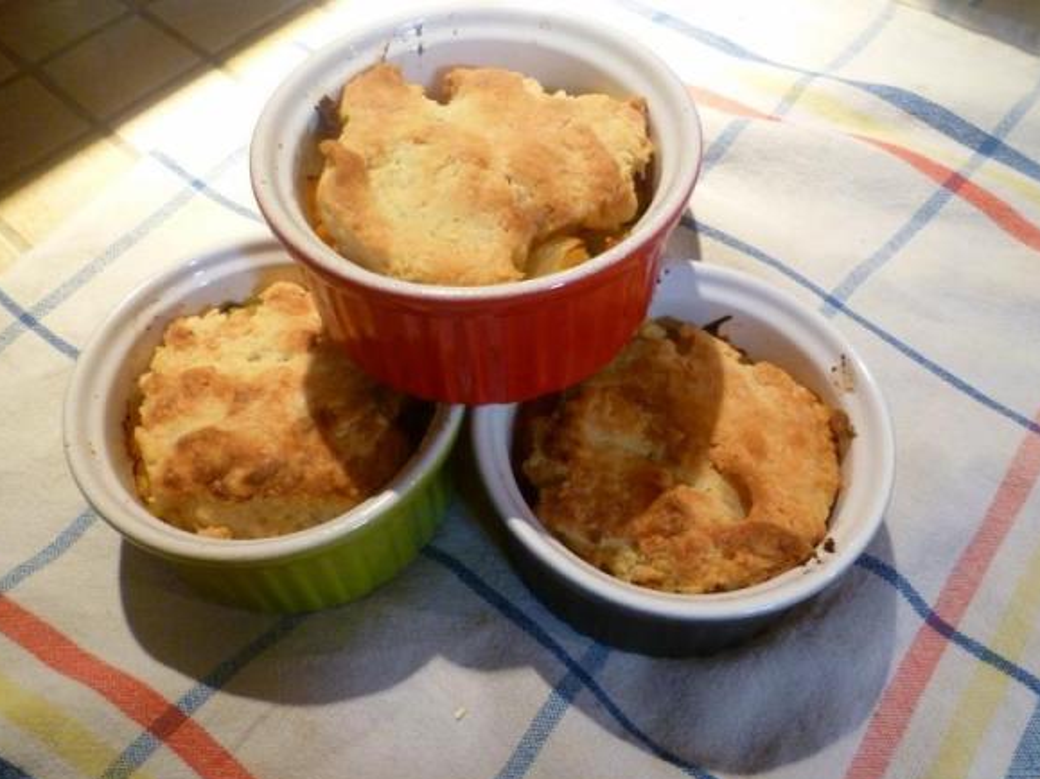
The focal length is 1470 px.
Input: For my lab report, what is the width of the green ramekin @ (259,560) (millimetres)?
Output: 92 mm.
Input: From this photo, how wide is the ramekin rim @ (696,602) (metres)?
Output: 0.088 m.
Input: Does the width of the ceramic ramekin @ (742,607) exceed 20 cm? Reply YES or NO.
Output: NO.
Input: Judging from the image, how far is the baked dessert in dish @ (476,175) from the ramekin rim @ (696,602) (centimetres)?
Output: 10.9 cm.
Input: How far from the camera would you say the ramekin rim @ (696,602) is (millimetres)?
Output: 334 mm.
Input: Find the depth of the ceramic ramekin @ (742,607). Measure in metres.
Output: 0.331 m.
